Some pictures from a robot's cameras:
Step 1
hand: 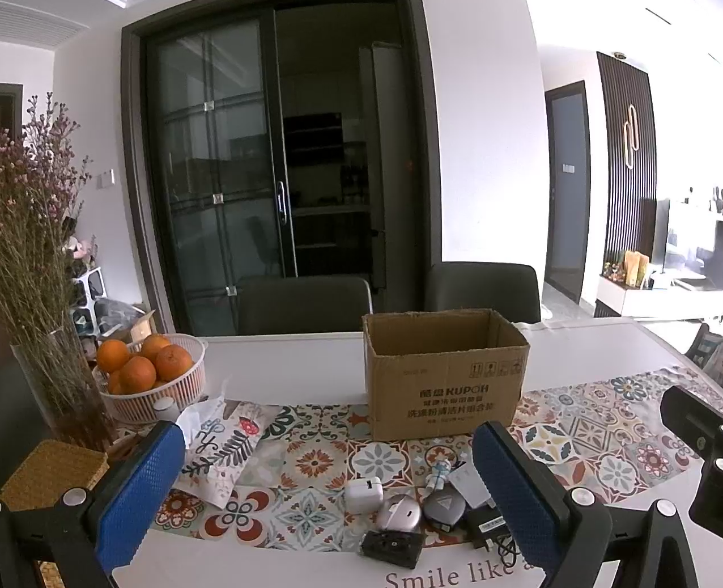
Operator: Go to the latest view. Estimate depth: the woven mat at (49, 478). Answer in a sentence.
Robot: The woven mat at (49, 478) appears at a camera distance of 262 millimeters.
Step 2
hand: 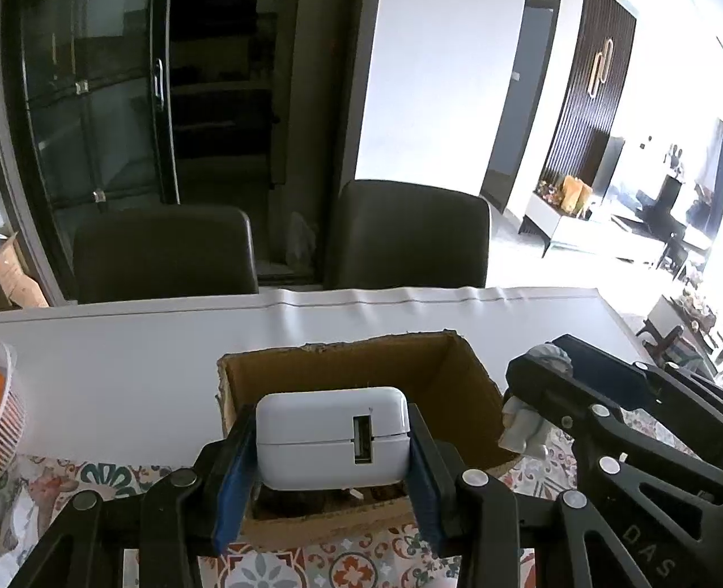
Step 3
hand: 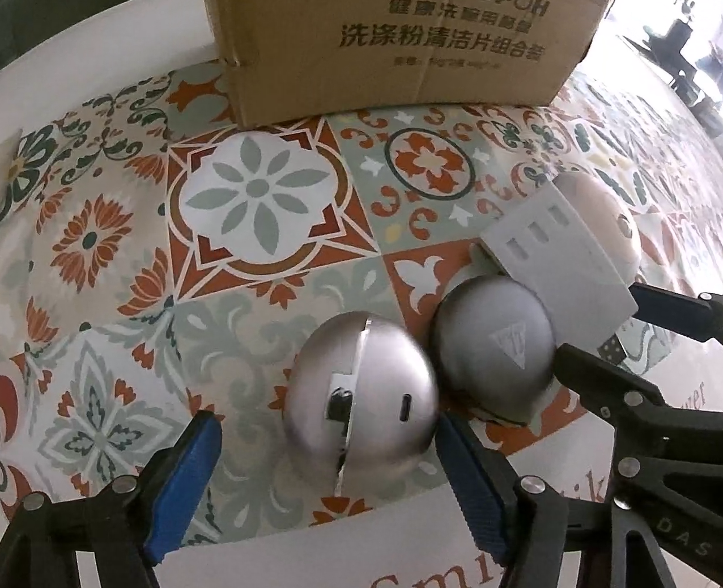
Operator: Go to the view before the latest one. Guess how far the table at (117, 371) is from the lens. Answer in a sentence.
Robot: The range from the camera to the table at (117, 371) is 397 millimeters.
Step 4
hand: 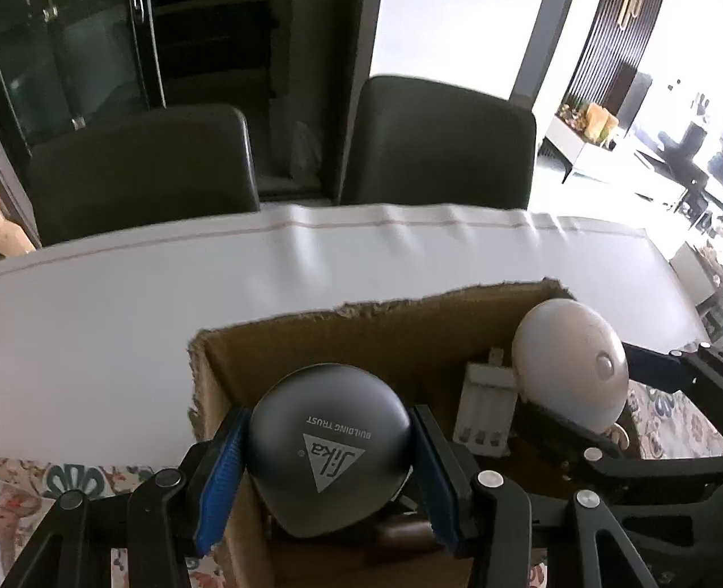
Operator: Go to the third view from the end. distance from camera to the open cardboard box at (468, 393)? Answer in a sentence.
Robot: In camera coordinates, the open cardboard box at (468, 393) has a depth of 329 millimeters.
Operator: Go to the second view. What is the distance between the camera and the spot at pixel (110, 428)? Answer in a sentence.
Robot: Relative to the camera, the spot at pixel (110, 428) sits at a depth of 331 millimeters.
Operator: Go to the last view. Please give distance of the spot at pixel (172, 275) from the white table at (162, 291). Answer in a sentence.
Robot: A straight line from the spot at pixel (172, 275) to the white table at (162, 291) would be 23 millimeters long.
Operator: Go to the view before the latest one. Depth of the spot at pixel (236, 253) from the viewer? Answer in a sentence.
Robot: Looking through the camera, the spot at pixel (236, 253) is about 144 millimeters away.
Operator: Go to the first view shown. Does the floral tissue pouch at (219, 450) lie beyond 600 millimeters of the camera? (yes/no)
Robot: No
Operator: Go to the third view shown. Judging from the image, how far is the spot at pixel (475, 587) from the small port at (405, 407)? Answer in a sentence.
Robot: The Euclidean distance from the spot at pixel (475, 587) to the small port at (405, 407) measures 96 millimeters.
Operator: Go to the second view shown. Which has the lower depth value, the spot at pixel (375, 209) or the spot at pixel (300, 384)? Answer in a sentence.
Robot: Of the spot at pixel (375, 209) and the spot at pixel (300, 384), the lower depth value goes to the spot at pixel (300, 384).
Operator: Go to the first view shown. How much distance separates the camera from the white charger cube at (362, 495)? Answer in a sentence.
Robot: The z-distance from the camera to the white charger cube at (362, 495) is 356 millimeters.
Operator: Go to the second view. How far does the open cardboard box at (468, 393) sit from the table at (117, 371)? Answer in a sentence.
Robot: Taking depth into account, the table at (117, 371) and the open cardboard box at (468, 393) are 459 millimeters apart.
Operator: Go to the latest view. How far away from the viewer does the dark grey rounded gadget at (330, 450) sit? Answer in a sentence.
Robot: Looking through the camera, the dark grey rounded gadget at (330, 450) is about 93 millimeters away.
